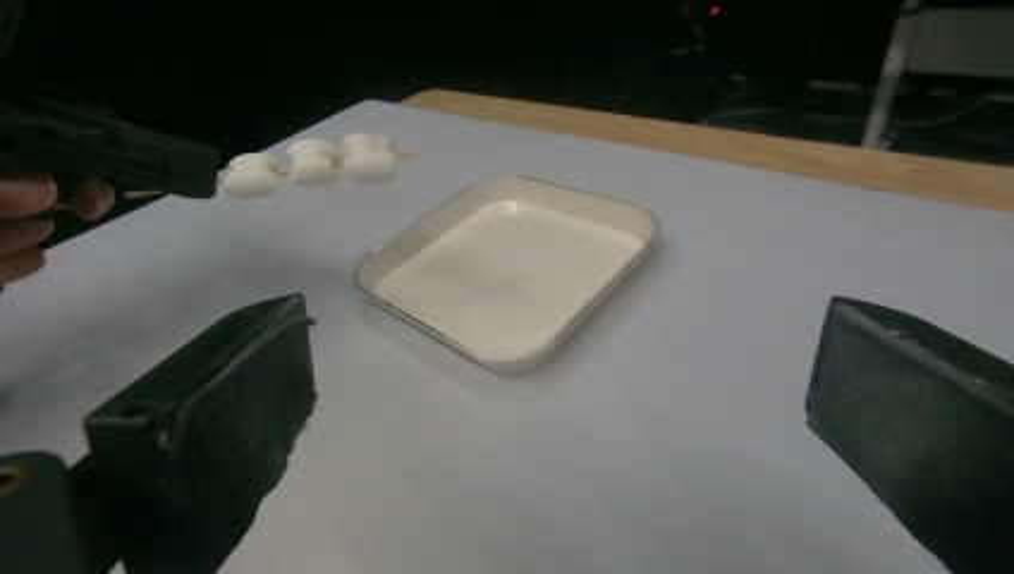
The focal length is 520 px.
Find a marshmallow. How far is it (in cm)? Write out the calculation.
Pixel: (252, 178)
Edges: (225, 175), (276, 175)
Size in the image = 276 − 225 = 51 px
Physical size ≈ 2.3 cm
Depth = focal length × physical size ÷ size in the image = 520 × 2.3 ÷ 51 = 23.5 cm
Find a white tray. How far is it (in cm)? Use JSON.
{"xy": [498, 271], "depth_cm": 32.8}
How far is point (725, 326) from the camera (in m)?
0.261
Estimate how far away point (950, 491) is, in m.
0.065
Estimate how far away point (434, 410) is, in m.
0.252
